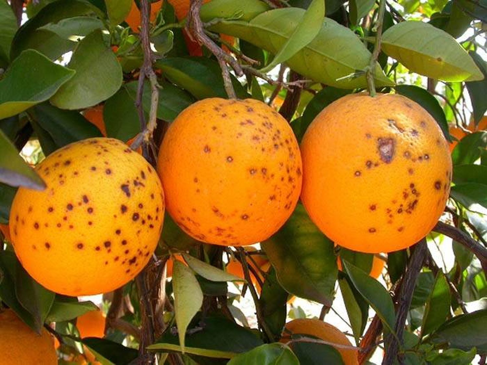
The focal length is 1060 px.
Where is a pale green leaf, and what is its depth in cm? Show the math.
Pixel: (429, 52)
Endpoints: (384, 32), (483, 76)
Size in pixels = sqrt((483 - 384)^2 + (76 - 32)^2) = 108 px
Real size: about 5.2 cm
Depth = focal length * real size / size in pixels = 1060 * 5.2 / 108 = 51.0 cm
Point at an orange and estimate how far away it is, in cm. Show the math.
Pixel: (375, 172)
Endpoints: (367, 94), (384, 252)
Size in pixels = sqrt((384 - 367)^2 + (252 - 94)^2) = 159 px
Real size: about 7.1 cm
Depth = focal length * real size / size in pixels = 1060 * 7.1 / 159 = 47.3 cm
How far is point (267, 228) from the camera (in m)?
0.47
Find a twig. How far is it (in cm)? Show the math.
Pixel: (254, 296)
Endpoints: (238, 247), (270, 340)
Size in pixels = sqrt((270 - 238)^2 + (340 - 247)^2) = 98 px
Real size: about 5.7 cm
Depth = focal length * real size / size in pixels = 1060 * 5.7 / 98 = 61.7 cm
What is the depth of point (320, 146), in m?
0.48
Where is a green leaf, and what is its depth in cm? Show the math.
Pixel: (315, 52)
Endpoints: (203, 19), (391, 81)
Size in pixels = sqrt((391 - 203)^2 + (81 - 19)^2) = 198 px
Real size: about 9.7 cm
Depth = focal length * real size / size in pixels = 1060 * 9.7 / 198 = 51.9 cm
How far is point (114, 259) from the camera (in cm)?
44.3
